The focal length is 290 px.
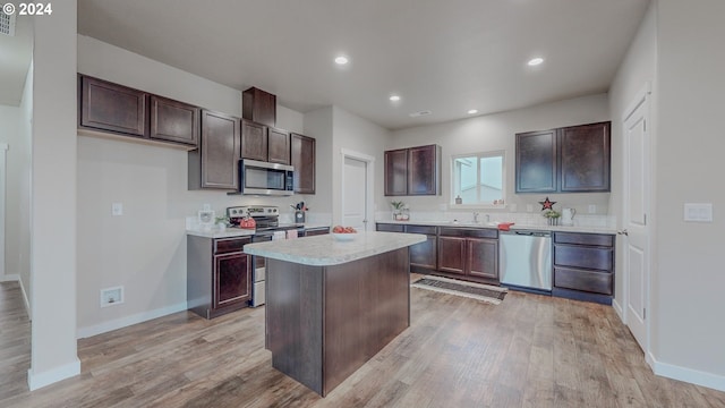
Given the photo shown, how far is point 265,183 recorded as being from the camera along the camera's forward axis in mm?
4062

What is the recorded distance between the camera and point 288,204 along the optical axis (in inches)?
188

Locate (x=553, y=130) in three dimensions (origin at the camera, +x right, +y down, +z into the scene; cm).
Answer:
(280, -107, 430)

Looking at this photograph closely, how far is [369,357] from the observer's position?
7.77ft

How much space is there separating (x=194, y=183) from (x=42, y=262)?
1.57 meters

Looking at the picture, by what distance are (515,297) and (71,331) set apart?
181 inches

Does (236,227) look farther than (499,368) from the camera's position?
Yes

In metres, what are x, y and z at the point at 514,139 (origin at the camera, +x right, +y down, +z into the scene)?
(2.52, -1.06, 4.86)

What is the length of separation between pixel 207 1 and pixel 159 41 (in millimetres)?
945

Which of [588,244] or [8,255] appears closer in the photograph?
[588,244]

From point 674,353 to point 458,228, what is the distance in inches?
111

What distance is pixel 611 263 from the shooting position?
3590 mm

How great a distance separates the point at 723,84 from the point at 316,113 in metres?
4.39

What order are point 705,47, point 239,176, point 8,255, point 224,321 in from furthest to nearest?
point 8,255, point 239,176, point 224,321, point 705,47

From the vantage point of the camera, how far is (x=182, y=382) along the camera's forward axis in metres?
2.06

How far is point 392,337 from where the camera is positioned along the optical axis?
2.71m

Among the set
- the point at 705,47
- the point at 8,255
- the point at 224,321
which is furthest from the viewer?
the point at 8,255

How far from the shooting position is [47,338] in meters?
2.05

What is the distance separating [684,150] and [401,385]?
8.52 ft

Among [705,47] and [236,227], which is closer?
[705,47]

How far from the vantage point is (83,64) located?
278 cm

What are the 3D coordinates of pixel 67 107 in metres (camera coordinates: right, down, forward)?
(-2.16, -0.71, 2.15)

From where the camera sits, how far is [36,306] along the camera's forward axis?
6.60 ft
